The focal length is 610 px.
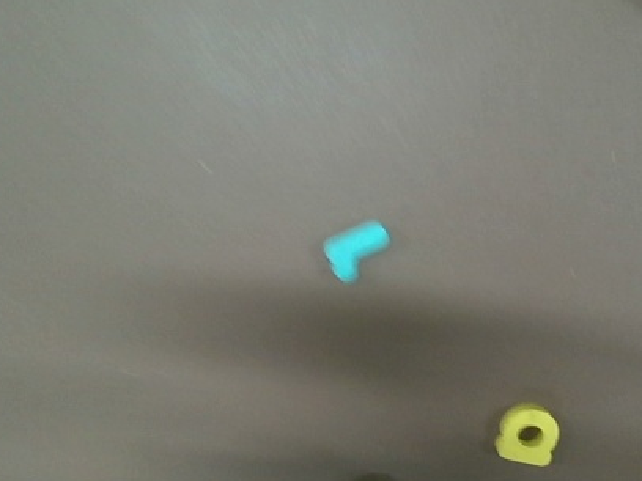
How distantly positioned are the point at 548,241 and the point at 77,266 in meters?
0.194

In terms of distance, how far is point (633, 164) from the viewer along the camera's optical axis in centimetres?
24.6

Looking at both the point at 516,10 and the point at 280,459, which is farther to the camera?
the point at 280,459

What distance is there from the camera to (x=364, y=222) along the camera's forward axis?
0.827 feet

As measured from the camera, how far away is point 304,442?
0.262m

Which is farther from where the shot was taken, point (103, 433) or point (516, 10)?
point (103, 433)

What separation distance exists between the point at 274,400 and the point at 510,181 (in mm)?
136

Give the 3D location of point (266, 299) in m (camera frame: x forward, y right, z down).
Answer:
(0.256, -0.022, 0.025)

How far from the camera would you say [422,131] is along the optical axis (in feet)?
0.812

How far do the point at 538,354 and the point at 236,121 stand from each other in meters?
0.159

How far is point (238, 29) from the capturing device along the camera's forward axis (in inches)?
9.69

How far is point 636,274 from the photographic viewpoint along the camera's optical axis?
0.250 meters

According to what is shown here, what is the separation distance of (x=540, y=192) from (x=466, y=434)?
4.33 inches

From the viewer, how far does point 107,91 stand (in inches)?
9.85

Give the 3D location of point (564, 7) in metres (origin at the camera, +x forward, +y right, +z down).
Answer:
(0.241, 0.097, -0.093)

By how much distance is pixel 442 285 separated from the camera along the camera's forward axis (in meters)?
0.253

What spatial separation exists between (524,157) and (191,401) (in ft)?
0.569

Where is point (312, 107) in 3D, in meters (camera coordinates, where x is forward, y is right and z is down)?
(0.248, -0.003, -0.052)

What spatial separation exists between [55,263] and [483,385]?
185mm

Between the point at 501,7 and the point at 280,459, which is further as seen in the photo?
the point at 280,459

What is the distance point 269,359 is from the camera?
25.9 centimetres
